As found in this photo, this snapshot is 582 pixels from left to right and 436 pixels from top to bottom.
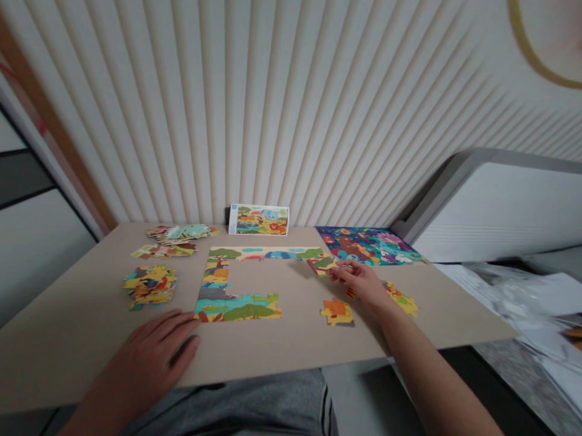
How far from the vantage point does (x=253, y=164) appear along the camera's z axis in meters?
1.181

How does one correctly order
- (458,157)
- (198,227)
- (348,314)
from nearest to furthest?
1. (348,314)
2. (198,227)
3. (458,157)

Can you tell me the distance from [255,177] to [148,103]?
0.745 metres

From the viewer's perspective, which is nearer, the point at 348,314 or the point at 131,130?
the point at 348,314

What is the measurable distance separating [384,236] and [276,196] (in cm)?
82.1

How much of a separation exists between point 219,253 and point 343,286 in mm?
311

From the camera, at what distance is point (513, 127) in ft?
1.698

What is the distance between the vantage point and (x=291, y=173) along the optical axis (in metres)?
1.219

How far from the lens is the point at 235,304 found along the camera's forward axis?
0.345 m

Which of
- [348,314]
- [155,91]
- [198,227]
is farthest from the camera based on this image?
[155,91]

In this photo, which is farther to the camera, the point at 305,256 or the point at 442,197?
the point at 442,197

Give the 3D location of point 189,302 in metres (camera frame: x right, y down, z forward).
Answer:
(-0.188, 0.205, 0.333)

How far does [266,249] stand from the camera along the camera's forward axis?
514 mm

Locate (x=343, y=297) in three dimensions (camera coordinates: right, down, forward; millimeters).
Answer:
(112, 227, 412)

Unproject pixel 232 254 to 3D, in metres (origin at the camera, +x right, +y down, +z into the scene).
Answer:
(-0.148, 0.121, 0.466)

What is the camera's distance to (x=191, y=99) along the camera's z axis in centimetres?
94.8

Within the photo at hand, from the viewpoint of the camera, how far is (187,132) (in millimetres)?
1060

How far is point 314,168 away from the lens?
118.8cm

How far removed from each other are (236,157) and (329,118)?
1.956 feet

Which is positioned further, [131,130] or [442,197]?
[131,130]

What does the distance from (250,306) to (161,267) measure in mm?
209

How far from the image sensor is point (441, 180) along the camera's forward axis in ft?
1.904

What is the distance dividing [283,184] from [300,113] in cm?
51.8
